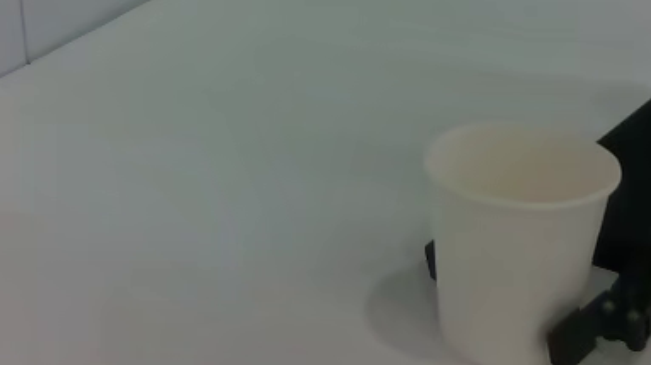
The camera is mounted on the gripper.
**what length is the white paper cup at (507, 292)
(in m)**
It measures roughly 0.097 meters.

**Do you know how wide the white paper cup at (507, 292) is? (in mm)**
Around 62 millimeters across.

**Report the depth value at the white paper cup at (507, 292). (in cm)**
Close to 39.2 centimeters.

